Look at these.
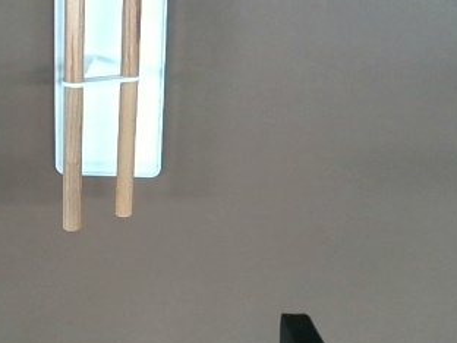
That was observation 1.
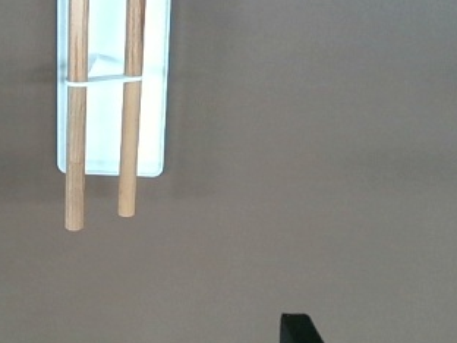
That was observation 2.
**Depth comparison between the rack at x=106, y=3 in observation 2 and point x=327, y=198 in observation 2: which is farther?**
point x=327, y=198 in observation 2

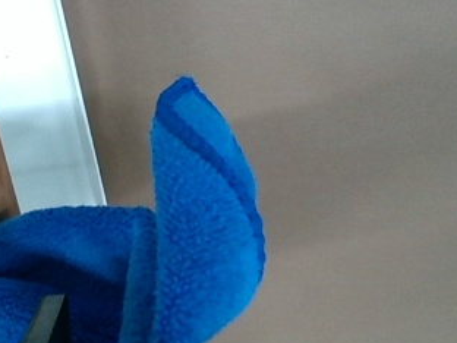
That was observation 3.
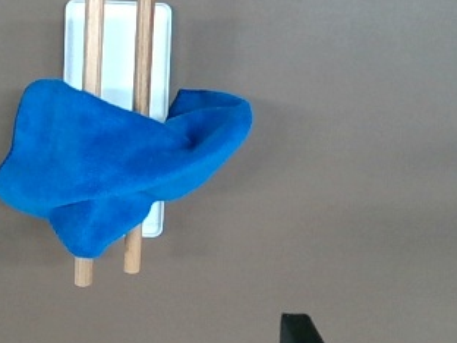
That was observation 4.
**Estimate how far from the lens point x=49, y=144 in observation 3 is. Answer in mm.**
301 mm

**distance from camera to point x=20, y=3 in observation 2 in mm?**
502 mm

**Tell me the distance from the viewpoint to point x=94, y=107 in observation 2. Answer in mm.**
503 mm

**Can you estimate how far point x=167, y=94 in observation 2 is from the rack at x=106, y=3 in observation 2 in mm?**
107 mm

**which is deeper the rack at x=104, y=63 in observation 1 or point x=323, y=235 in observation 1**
point x=323, y=235 in observation 1

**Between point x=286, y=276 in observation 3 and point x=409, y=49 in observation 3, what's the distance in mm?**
151 mm

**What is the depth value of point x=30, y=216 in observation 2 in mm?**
577 mm

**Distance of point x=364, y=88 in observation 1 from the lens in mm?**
581 mm

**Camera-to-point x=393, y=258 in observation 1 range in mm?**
651 mm

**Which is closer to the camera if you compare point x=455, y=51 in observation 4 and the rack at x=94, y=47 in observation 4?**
the rack at x=94, y=47 in observation 4

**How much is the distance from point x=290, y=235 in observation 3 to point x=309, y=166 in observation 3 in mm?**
44 mm

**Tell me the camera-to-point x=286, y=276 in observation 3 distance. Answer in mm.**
361 mm

